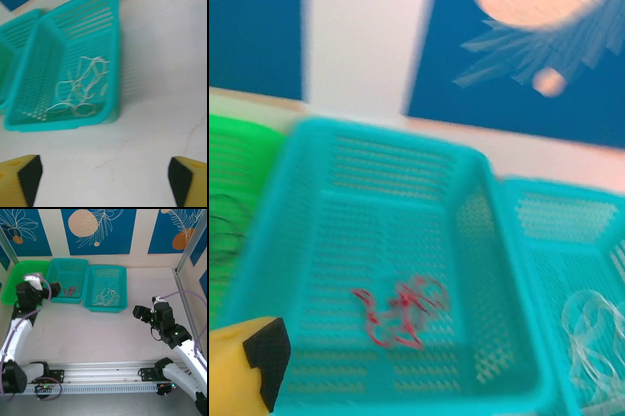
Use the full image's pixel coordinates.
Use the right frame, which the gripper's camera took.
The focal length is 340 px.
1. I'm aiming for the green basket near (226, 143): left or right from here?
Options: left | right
left
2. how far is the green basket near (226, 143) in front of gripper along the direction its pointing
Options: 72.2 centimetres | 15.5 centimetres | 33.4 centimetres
33.4 centimetres
